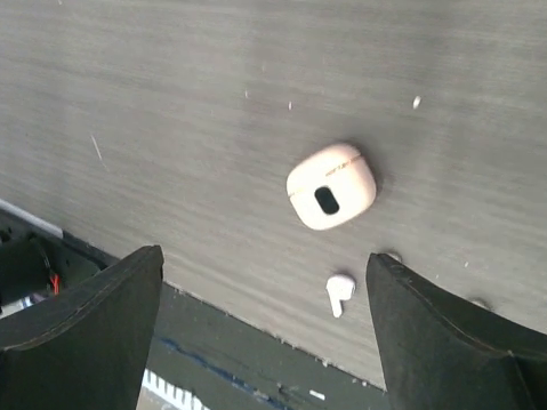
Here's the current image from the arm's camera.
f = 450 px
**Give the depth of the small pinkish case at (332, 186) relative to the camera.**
approx. 10.2 in

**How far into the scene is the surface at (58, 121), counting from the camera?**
approx. 16.2 in

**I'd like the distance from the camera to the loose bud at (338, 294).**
approx. 11.3 in

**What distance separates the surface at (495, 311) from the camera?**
approx. 9.9 in

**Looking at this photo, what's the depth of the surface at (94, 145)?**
approx. 15.5 in

